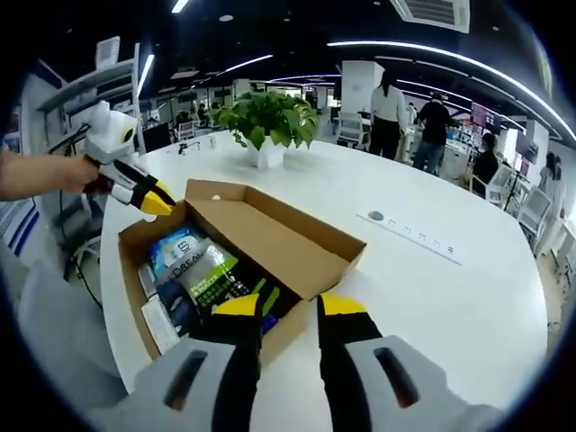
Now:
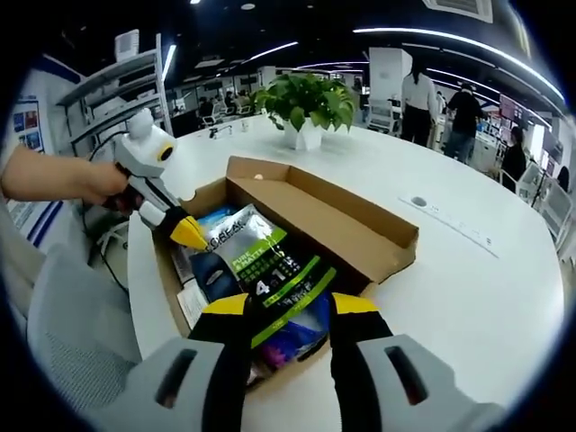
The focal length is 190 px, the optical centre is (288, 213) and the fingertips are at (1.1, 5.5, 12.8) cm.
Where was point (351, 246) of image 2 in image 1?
[292, 265]
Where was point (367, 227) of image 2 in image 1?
[318, 244]
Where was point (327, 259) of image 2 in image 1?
[272, 281]
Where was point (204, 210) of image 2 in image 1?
[166, 229]
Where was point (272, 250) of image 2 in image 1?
[225, 276]
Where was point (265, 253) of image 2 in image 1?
[218, 279]
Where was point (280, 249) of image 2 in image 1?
[231, 275]
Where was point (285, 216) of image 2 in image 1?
[236, 243]
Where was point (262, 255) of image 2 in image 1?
[216, 281]
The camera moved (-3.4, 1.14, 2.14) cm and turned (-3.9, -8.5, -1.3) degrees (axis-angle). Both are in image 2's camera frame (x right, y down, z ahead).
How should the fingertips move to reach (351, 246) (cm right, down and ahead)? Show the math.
Same point in image 1: (292, 265)
Lens distortion: too large to triangulate
Depth ≈ 20.3 cm
Right of the camera ≈ 7.1 cm
Down from the camera ≈ 3.7 cm
From the fingertips = (right, down, depth) − fingertips = (7.1, 3.7, 20.3) − (1.1, 5.5, 12.8) = (6.0, -1.8, 7.5) cm
If I closed now, would that point be between the fingertips? no
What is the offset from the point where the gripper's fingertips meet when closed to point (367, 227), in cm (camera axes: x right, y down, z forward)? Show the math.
Same point in image 1: (318, 244)
Lens distortion: too large to triangulate
Depth ≈ 29.6 cm
Right of the camera ≈ 13.1 cm
Down from the camera ≈ 2.3 cm
From the fingertips = (right, down, depth) − fingertips = (13.1, 2.3, 29.6) − (1.1, 5.5, 12.8) = (12.0, -3.2, 16.8) cm
If I closed now, would that point be between the fingertips? no
